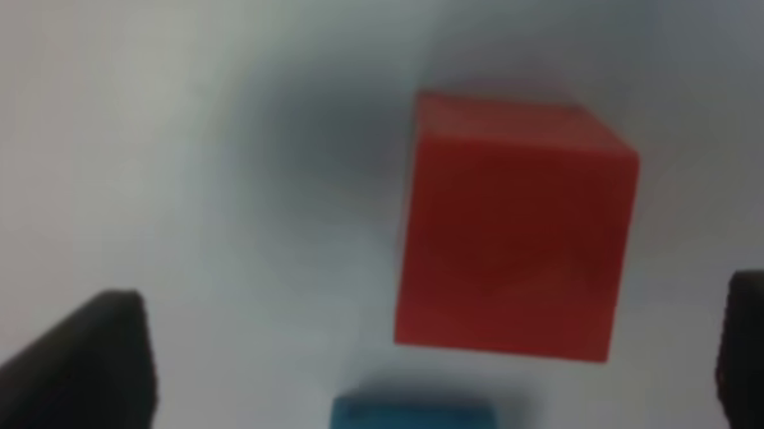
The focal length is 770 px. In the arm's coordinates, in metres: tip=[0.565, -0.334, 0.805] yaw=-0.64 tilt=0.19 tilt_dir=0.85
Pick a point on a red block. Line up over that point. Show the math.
Red block: at (515, 225)
Going straight down, the gripper lands at: (423, 297)
Error right in the image ≈ 0.016 m
Error up in the image ≈ 0.012 m
Image right, in the arm's axes = (cos(yaw), sin(yaw)) = (cos(-0.64), sin(-0.64)) = (0.802, -0.597)
Image up, in the arm's axes = (-sin(yaw), cos(yaw)) = (0.597, 0.802)
Move = error right × image right + error up × image up = 0.016 × (0.802, -0.597) + 0.012 × (0.597, 0.802) = (0.020, 0.000) m
Goal = tip + move = (0.565, -0.334) + (0.020, 0.000) = (0.585, -0.334) m
Distance to move = √(0.020² + 0.000²) = 0.02000 m
Lined up to begin with (within 0.02 m)? 0.02000 ≥ 0.02, so no
